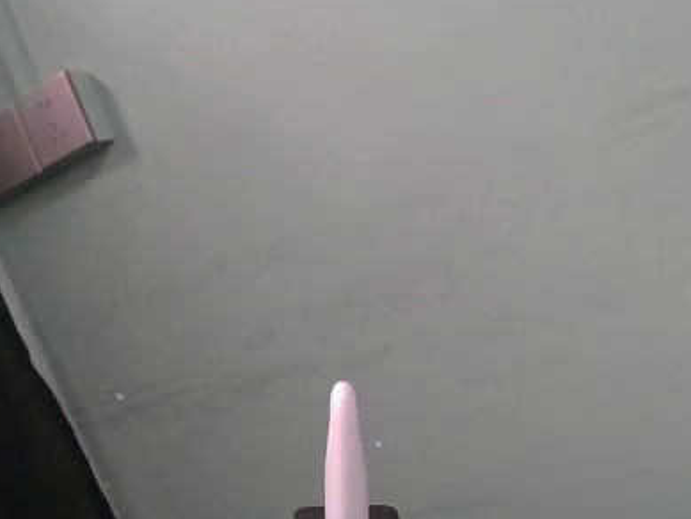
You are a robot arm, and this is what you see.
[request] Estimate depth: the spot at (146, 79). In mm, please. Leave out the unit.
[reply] 801
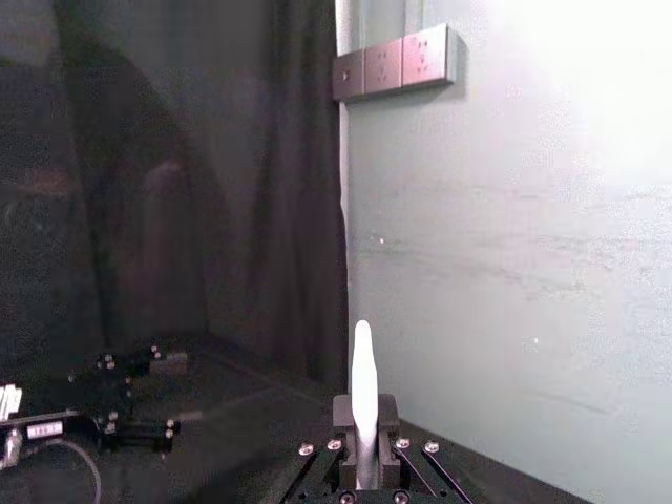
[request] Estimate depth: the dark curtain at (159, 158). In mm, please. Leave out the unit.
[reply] 781
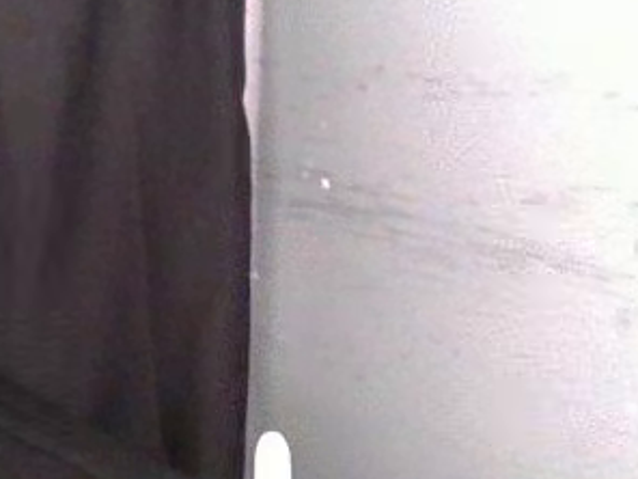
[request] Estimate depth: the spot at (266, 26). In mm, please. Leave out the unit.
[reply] 923
